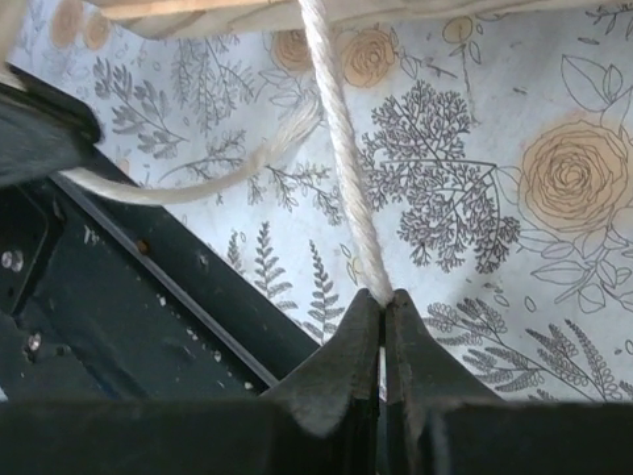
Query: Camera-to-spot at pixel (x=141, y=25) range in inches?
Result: 7.2
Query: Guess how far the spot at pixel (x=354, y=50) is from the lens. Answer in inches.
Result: 9.9
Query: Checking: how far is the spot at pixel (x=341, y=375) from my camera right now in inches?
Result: 3.5
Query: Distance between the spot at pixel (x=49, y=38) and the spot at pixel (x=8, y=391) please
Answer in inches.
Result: 9.3
